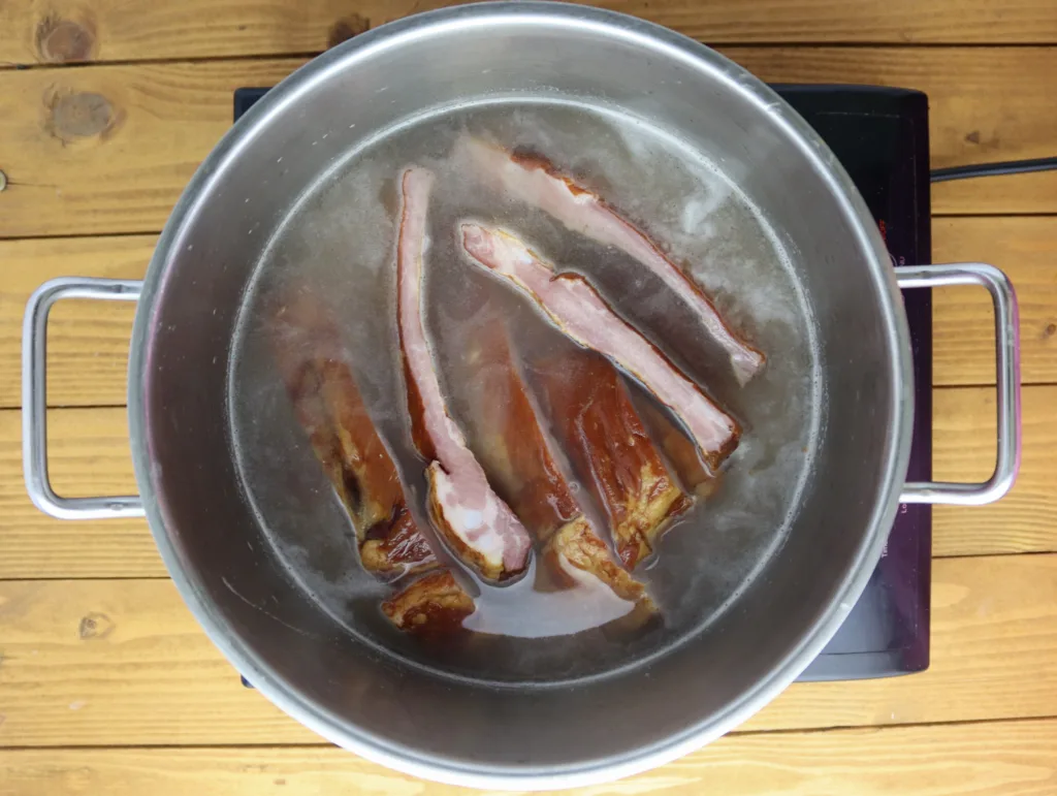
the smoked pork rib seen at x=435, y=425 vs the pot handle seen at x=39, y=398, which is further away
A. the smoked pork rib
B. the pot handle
A.
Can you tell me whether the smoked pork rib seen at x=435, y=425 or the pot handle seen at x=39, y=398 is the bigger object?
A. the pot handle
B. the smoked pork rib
B.
